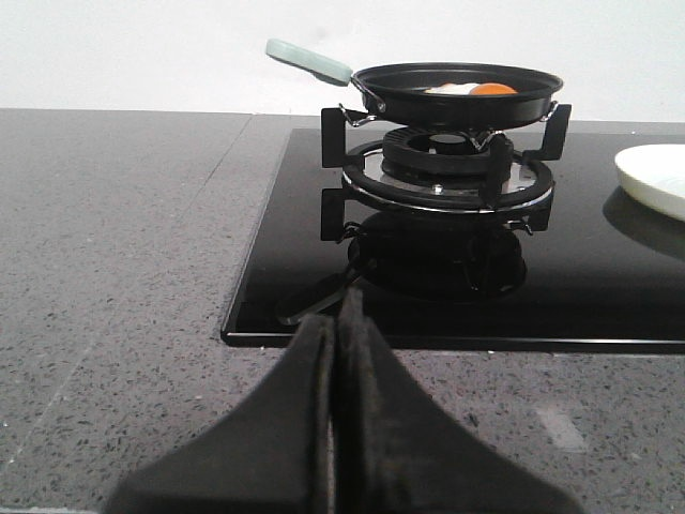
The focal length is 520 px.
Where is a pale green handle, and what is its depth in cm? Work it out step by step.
Position in the image: (326, 70)
Endpoints: (267, 46), (350, 78)
Apparent size = sqrt((350 - 267)^2 + (78 - 46)^2) = 89 px
True size: about 6.2 cm
Depth = focal length * true size / apparent size = 520 * 6.2 / 89 = 36.2 cm
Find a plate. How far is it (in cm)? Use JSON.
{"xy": [650, 168], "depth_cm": 46.3}
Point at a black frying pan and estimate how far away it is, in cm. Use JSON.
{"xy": [396, 95], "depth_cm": 37.3}
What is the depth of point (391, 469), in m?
0.06
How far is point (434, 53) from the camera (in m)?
0.68
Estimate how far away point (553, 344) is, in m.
0.25
